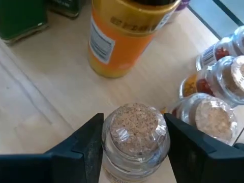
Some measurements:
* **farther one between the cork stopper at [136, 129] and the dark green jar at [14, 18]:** The dark green jar.
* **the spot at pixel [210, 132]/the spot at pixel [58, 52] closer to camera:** The spot at pixel [210, 132].
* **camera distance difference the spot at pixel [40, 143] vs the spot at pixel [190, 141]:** 97 mm.
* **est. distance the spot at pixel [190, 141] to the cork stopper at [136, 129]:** 26 mm.
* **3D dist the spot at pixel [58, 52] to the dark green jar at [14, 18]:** 58 mm.
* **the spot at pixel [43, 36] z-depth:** 198 mm.
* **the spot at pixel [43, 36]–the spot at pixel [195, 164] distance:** 205 mm.
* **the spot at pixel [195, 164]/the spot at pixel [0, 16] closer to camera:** The spot at pixel [195, 164].
